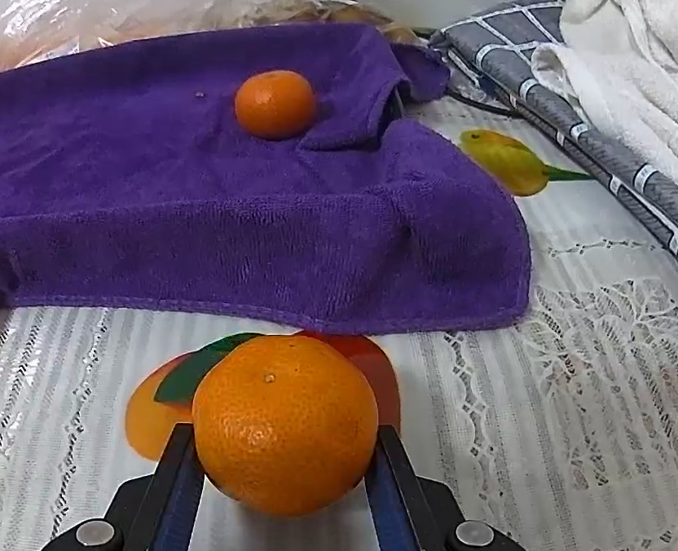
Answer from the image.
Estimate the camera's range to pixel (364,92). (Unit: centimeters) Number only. 24.3
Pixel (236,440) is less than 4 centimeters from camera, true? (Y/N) N
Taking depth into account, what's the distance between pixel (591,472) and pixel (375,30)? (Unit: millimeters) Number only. 266
